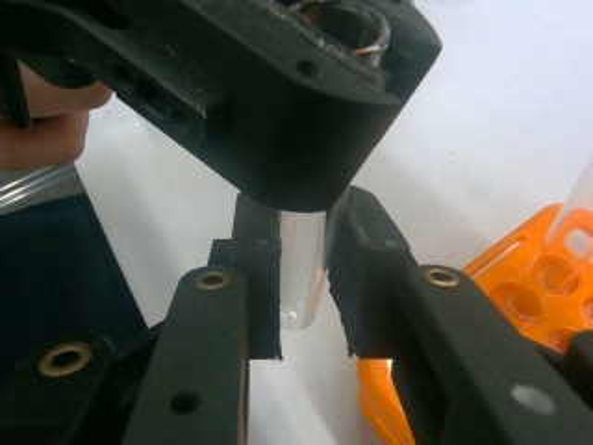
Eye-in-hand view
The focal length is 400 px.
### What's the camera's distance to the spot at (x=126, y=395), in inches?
2.5 in

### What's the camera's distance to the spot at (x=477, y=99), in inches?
11.5 in

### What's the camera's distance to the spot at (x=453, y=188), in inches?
9.8 in

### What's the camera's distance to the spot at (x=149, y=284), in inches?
8.7 in

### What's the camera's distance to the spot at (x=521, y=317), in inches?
6.0 in

